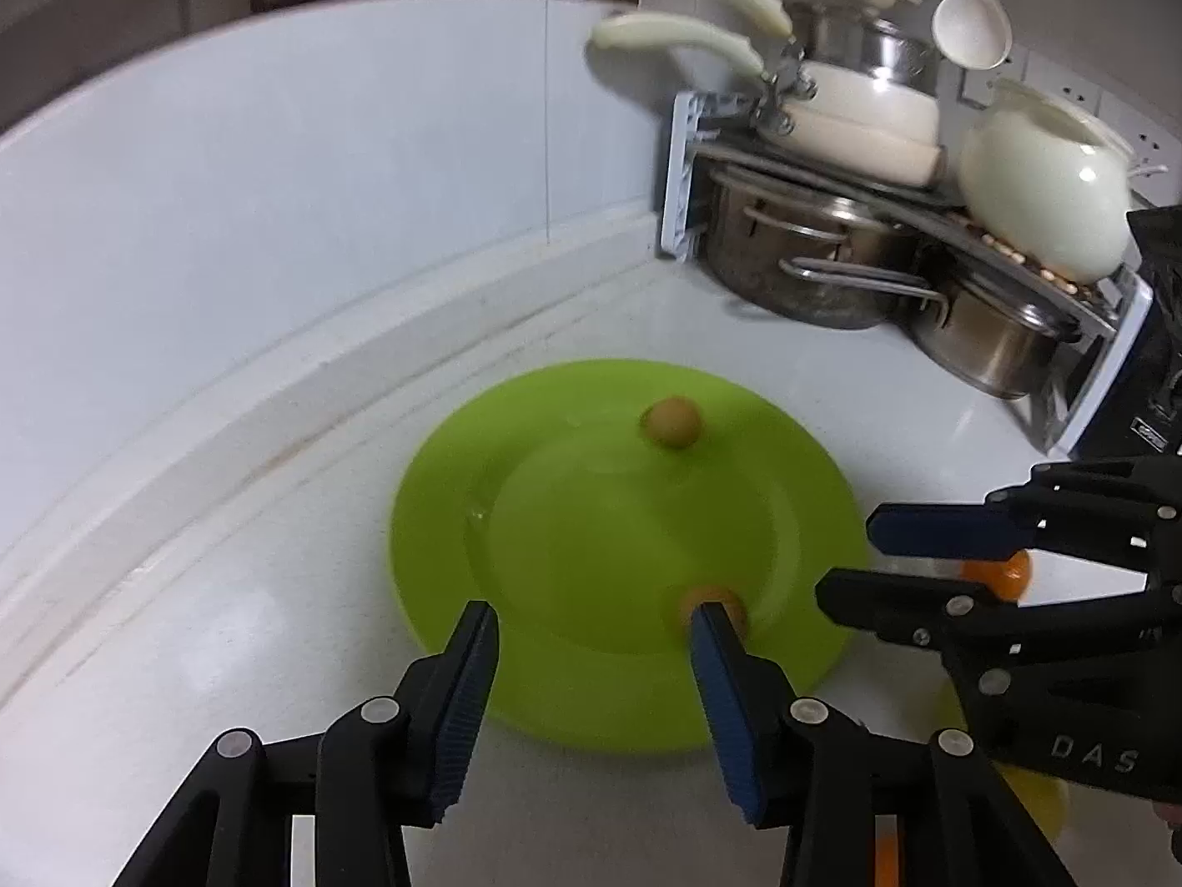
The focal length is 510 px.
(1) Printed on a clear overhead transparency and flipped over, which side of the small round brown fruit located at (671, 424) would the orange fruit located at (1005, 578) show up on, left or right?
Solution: left
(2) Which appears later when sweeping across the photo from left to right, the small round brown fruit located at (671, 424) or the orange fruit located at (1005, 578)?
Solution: the orange fruit
